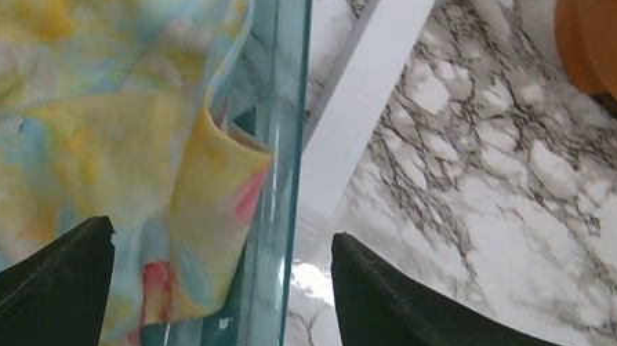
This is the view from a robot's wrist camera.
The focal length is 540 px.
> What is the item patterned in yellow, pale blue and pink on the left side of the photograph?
It is a piece of fabric.
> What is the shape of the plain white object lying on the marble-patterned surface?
A long, straight bar
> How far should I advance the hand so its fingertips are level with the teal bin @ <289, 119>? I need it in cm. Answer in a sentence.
Moving straight along its axis, the tool tip reaches the level of the teal bin @ <289, 119> after 6.9 cm.
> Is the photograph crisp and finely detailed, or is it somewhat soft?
The photograph is somewhat soft and lacks fine detail.
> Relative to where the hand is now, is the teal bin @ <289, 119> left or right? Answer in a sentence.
In this image, the teal bin @ <289, 119> sits on the gripper's right.
